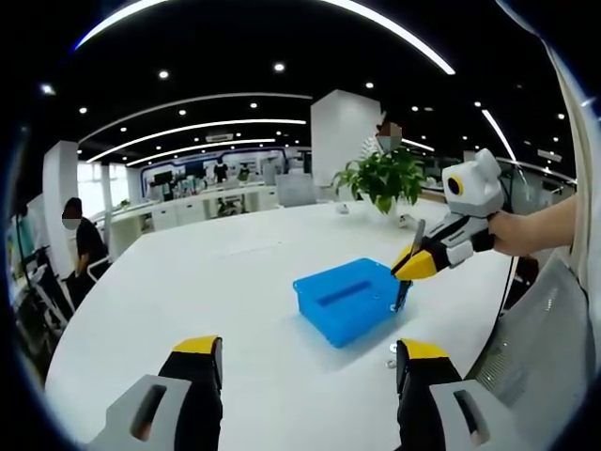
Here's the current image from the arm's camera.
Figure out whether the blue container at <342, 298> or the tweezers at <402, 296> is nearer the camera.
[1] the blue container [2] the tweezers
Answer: [2]
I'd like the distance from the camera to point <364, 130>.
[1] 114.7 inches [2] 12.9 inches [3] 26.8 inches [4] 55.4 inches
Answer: [1]
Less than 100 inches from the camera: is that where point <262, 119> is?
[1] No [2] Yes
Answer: [1]
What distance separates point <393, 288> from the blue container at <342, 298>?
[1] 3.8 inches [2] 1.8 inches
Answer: [1]
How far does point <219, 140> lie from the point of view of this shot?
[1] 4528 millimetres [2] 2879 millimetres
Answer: [1]
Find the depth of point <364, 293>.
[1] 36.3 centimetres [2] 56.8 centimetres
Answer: [1]
